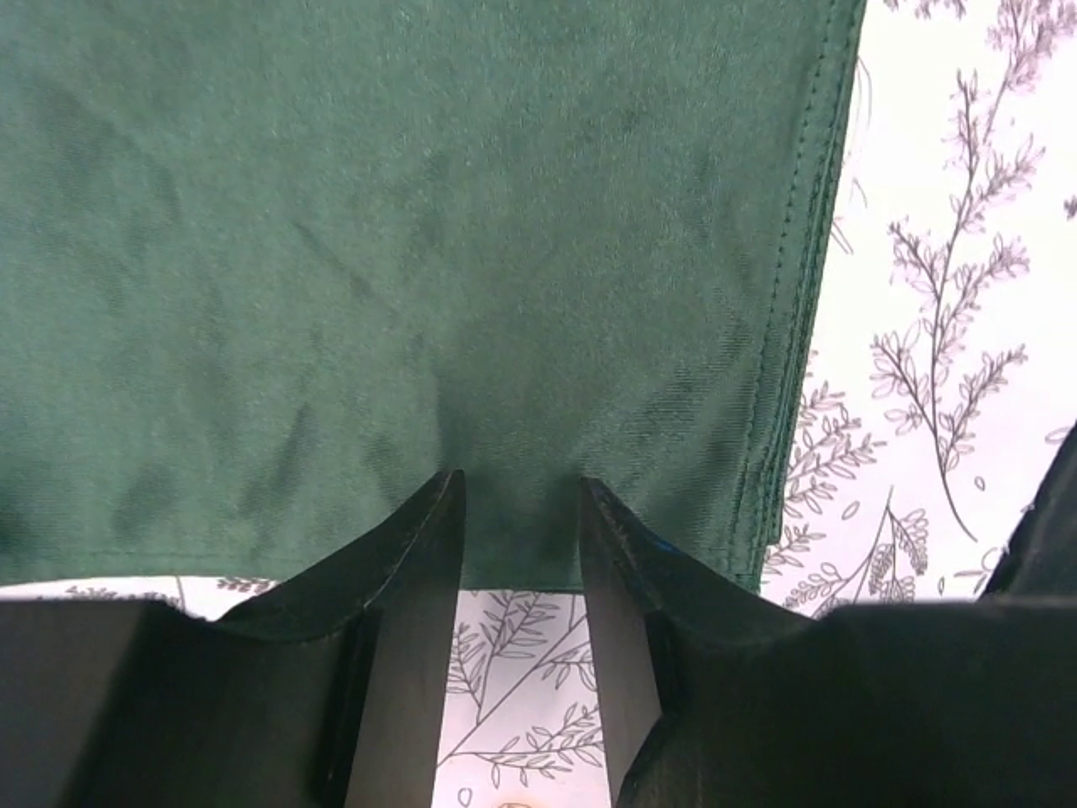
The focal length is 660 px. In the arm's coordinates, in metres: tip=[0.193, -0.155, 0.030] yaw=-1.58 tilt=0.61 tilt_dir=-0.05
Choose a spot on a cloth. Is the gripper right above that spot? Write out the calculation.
Cloth: pixel (334, 251)
Going straight down, the gripper lands at: (518, 472)
Gap right in the picture: about -0.040 m
Gap up in the picture: about 0.052 m
Picture right, in the arm's axes = (cos(yaw), sin(yaw)) = (cos(-1.58), sin(-1.58)) = (-0.009, -1.000)
Picture up, in the arm's axes = (-sin(yaw), cos(yaw)) = (1.000, -0.009)
Move = gap right * picture right + gap up * picture up = -0.040 * (-0.009, -1.000) + 0.052 * (1.000, -0.009) = (0.052, 0.040) m
Goal = tip + move = (0.193, -0.155) + (0.052, 0.040) = (0.245, -0.115) m
Length of the move = sqrt(0.052^2 + 0.040^2) = 0.066 m
Lined up (within 0.02 m)? 0.066 >= 0.02, so no
